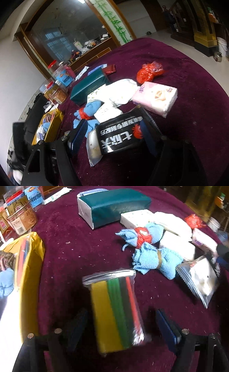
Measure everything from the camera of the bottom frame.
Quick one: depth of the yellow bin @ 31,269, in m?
0.113 metres
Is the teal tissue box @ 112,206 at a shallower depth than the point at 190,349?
no
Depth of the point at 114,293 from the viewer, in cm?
10.4 centimetres
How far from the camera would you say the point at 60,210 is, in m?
0.245 metres
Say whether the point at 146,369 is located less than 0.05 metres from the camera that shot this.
no
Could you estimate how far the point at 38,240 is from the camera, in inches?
5.4 inches
